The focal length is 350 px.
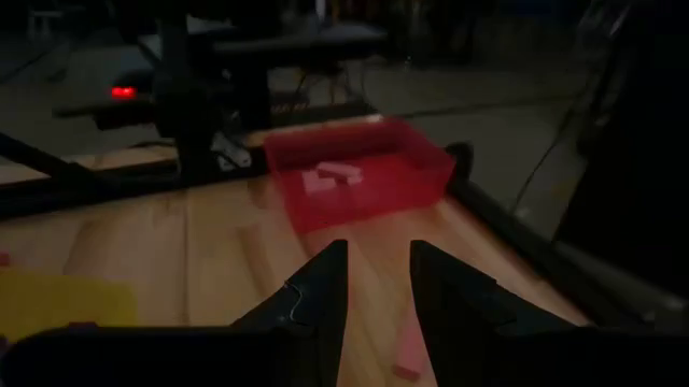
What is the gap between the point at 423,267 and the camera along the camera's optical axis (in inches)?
3.54

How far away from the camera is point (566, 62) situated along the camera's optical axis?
4.23 metres

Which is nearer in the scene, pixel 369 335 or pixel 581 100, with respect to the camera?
pixel 369 335

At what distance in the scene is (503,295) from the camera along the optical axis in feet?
0.23

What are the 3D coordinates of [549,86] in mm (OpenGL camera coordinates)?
(2211, 1183, -3785)

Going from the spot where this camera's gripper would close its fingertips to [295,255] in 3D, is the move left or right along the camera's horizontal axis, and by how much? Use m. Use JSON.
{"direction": "left", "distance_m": 0.075}

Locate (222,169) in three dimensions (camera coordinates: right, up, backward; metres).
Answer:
(-0.202, 0.041, -0.562)

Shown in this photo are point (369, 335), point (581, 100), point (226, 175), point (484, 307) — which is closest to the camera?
point (484, 307)

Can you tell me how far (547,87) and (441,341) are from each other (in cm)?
442.3

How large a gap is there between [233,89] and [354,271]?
0.57m

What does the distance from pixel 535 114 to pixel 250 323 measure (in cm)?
361.8

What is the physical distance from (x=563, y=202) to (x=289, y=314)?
2.30 metres

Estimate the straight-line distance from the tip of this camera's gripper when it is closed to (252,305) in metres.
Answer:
0.30

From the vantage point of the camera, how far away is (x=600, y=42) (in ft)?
12.56

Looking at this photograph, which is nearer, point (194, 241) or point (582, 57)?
point (194, 241)

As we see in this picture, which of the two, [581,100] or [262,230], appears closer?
[262,230]

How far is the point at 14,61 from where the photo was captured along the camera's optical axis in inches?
144.21

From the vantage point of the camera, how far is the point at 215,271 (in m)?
0.41

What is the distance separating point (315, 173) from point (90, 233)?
322mm

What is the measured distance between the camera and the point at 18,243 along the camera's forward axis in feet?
1.44

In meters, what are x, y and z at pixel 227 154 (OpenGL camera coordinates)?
(-0.197, 0.066, -0.573)

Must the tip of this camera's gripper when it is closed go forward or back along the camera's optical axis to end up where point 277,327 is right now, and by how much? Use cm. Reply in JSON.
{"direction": "back", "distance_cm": 5.1}

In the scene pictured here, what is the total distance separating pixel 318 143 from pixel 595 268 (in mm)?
1515

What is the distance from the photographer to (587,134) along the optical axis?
2763 mm

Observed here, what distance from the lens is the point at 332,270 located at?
8.2 cm

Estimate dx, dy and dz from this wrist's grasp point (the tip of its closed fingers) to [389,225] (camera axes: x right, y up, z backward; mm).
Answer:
(47, -24, -375)

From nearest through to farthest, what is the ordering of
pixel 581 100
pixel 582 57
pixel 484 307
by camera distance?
1. pixel 484 307
2. pixel 581 100
3. pixel 582 57
